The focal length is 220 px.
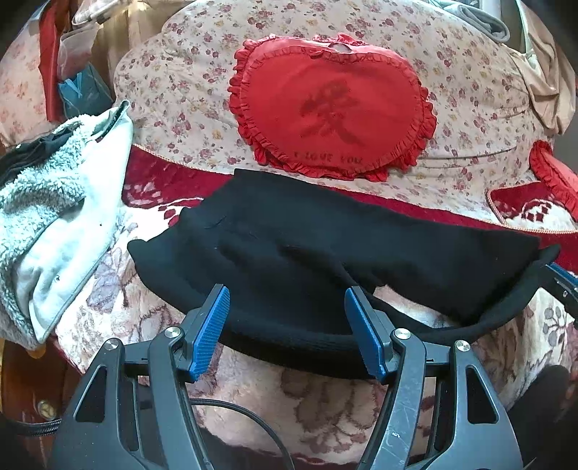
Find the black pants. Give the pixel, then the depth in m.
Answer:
(325, 246), 0.227 m

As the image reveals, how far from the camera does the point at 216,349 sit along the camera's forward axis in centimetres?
19.3

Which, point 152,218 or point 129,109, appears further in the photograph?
point 129,109

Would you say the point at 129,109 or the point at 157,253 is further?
the point at 129,109

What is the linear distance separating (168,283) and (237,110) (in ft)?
1.34

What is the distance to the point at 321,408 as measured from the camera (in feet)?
0.53

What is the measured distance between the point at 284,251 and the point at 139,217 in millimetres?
263

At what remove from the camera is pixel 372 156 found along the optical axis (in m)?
0.40

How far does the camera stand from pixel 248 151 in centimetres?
50.8

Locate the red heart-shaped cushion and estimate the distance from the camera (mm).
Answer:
[325,112], 355 mm

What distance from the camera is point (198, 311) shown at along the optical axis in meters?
0.09

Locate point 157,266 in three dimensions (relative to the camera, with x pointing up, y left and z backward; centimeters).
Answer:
(-3.2, 14.1, -21.5)

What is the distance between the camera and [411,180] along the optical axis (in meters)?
0.48

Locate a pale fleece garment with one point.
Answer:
(54, 217)

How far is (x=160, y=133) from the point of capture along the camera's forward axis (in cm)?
47.2

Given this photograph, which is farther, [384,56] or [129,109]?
[129,109]

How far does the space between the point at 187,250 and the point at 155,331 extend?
10.1cm

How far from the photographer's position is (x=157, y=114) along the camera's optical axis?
491mm

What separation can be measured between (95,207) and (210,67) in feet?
1.56

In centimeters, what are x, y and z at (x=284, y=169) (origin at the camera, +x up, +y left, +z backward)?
(14.3, 0.2, -46.0)
